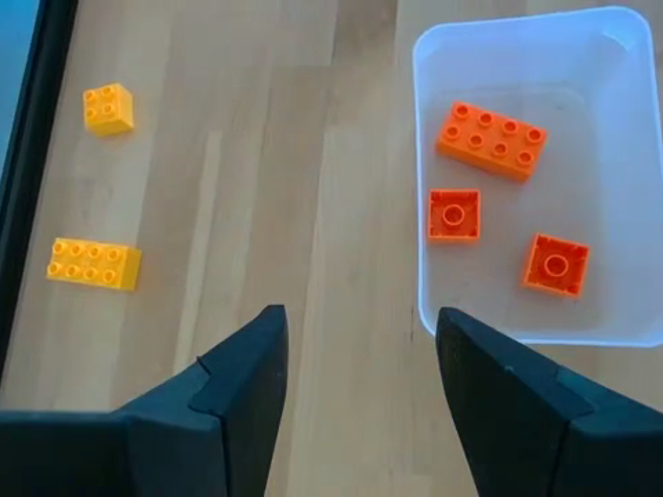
Gripper pointing at the four-stud red-orange block at <455, 205> with under 5 cm of offset from its axis? Reply YES or NO.
NO

Distance from the jaw tips to the yellow brick at <90, 262> along the approach axis? Answer in a sentence.
I'd say 21.5 cm.

Before approaching the eight-stud orange block at <489, 140>, how far must I move horizontally and vertically to be lined up? Reply in plain English.
10.0 cm to the right and 2.5 cm up, then it's aligned.

Compared with the jaws, is the yellow brick at <90, 262> on the left or the right? Tell me briefly.
Left, as far as I can tell.

Along the approach axis only, how far from the fingertips to the four-stud red-orange block at <455, 205>? Tell me briefly.
19.2 cm.

